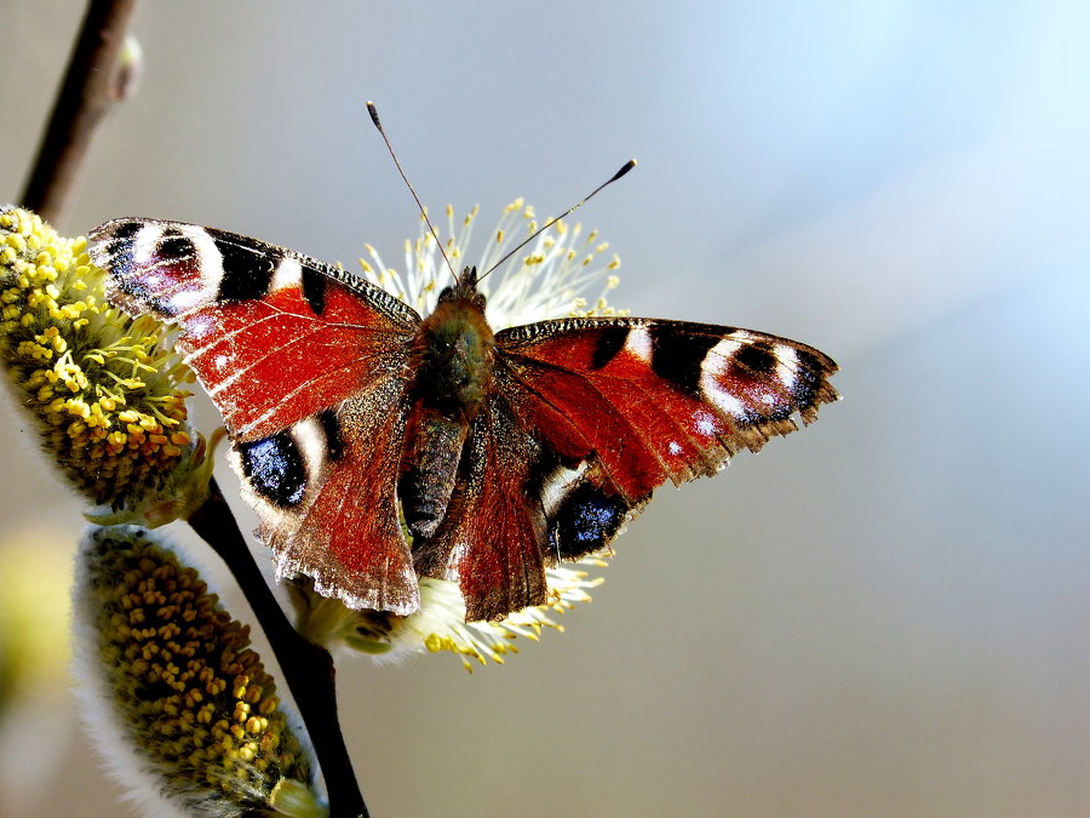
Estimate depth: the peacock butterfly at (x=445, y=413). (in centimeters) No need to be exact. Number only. 11
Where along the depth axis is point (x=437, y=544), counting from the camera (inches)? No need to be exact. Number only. 4
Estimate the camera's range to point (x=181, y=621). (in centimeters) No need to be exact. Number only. 9
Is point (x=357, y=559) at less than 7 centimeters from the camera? no
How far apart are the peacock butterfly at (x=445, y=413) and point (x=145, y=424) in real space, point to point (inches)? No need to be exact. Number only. 1
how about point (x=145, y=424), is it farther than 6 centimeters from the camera yes
